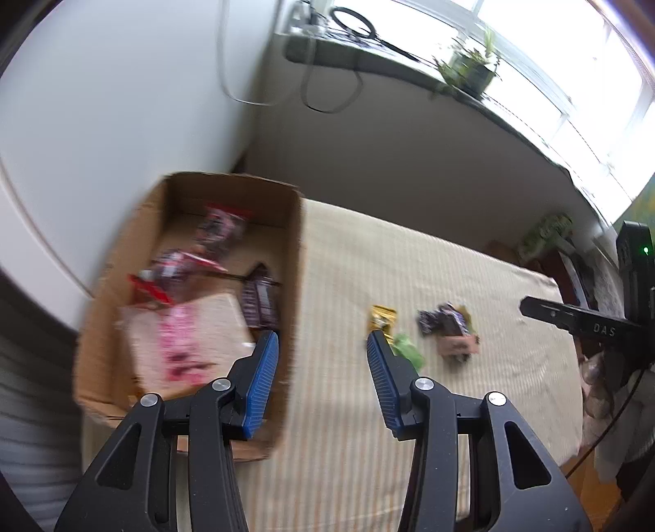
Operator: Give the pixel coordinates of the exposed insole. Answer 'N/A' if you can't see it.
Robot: N/A
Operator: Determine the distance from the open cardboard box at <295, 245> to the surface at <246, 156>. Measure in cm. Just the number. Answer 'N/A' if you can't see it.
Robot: 58.0
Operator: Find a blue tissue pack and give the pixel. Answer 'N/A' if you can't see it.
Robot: N/A
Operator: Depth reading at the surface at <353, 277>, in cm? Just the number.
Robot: 28.5
